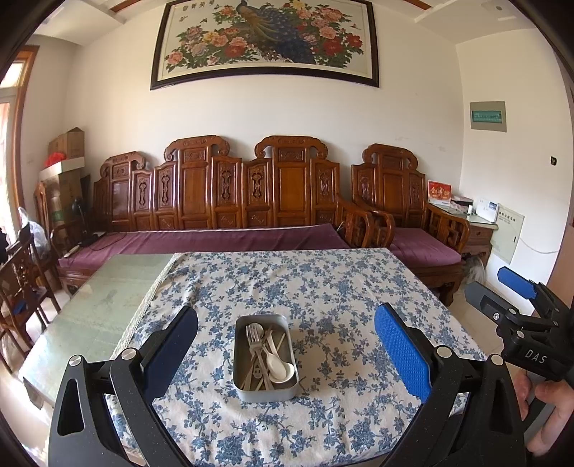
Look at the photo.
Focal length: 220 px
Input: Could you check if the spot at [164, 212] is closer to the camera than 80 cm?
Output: no
